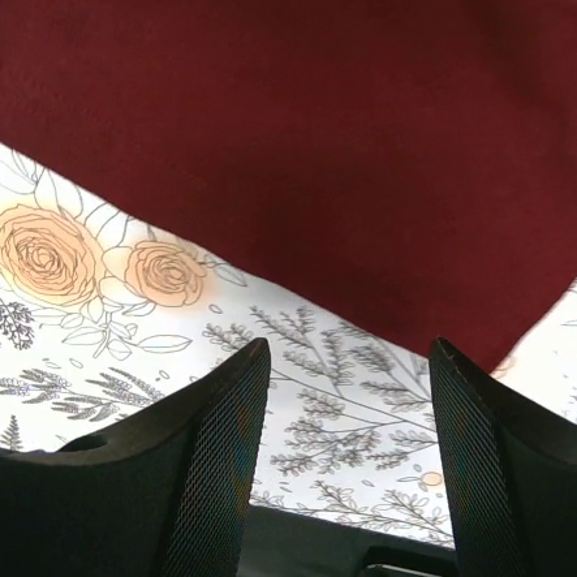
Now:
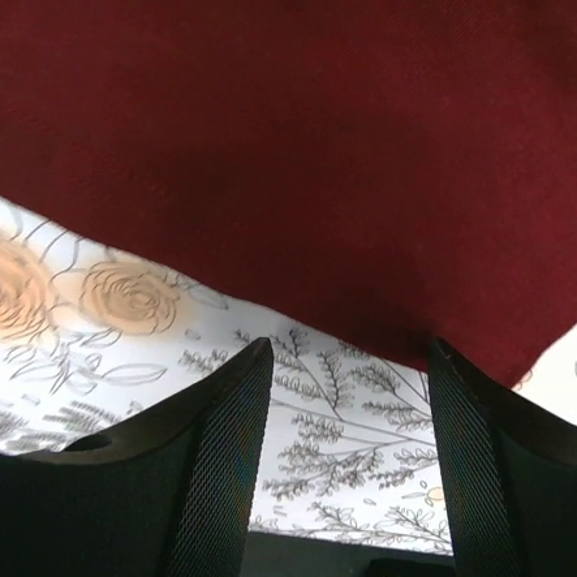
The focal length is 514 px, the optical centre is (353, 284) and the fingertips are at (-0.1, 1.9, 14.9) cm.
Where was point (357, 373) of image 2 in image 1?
[356, 352]
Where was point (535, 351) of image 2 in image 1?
[513, 337]
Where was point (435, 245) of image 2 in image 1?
[423, 236]
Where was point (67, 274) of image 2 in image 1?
[116, 249]
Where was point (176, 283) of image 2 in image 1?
[204, 261]
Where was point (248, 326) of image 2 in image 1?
[263, 302]
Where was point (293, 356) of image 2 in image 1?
[300, 333]
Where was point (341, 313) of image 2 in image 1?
[345, 297]
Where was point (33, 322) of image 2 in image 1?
[84, 292]
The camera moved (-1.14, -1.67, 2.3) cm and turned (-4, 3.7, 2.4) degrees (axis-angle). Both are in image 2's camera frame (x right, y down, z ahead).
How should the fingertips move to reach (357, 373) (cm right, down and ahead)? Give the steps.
In image 1: (356, 352)
Lens distortion: small
With the camera's turn undone = (356, 352) rotated by (4, -3.7, -2.4) degrees = (325, 316)
Disparity in y = 316 - 373 = -57 px
Pixels from centre = 316 - 284 = 32 px
Depth = (focal length * move down - pixels from centre * move ahead) / disparity = (514 * (-1.67) - 32 * 2.3) / (-57) = (-858.38 - 73.6) / (-57) = -931.98 / (-57) = 16.4 cm
Right of the camera = (x - centre x) * depth / focal length = (357 - 353) * 16.4 / 514 = 0.1 cm
Down from the camera = (y - centre y) * depth / focal length = (373 - 284) * 16.4 / 514 = 2.8 cm
From the fingertips = (right, down, depth) - fingertips = (0.1, 2.8, 16.4) - (-0.1, 1.9, 14.9) = (0.2, 0.9, 1.5) cm
Between the fingers? maybe
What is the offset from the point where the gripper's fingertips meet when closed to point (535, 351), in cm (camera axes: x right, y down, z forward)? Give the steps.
In image 1: (513, 337)
Lens distortion: small
With the camera's turn undone = (513, 337) rotated by (4, -3.7, -2.4) degrees = (478, 294)
Disparity in x = 478 - 535 = -57 px
Pixels from centre = 478 - 353 = 125 px
Depth = (focal length * move right - pixels from centre * move ahead) / disparity = (514 * (-1.14) - 125 * 2.3) / (-57) = (-585.96 - 287.5) / (-57) = -873.46 / (-57) = 15.3 cm
Right of the camera = (x - centre x) * depth / focal length = (535 - 353) * 15.3 / 514 = 5.4 cm
Down from the camera = (y - centre y) * depth / focal length = (351 - 284) * 15.3 / 514 = 2.0 cm
From the fingertips = (right, down, depth) - fingertips = (5.4, 2.0, 15.3) - (-0.1, 1.9, 14.9) = (5.5, 0.1, 0.4) cm
Between the fingers? no
